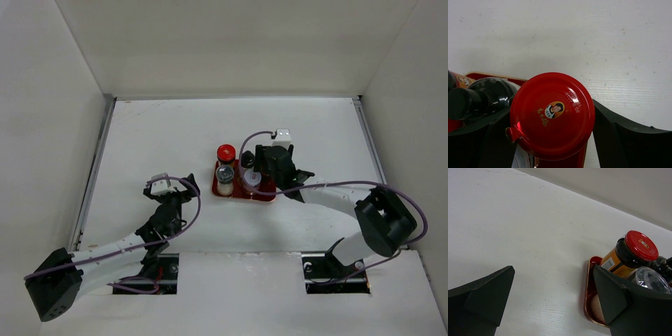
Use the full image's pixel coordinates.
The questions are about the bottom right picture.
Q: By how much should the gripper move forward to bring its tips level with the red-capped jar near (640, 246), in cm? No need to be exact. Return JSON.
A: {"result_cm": 8}
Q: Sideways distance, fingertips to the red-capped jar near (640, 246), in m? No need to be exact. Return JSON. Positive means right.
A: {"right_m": 0.15}
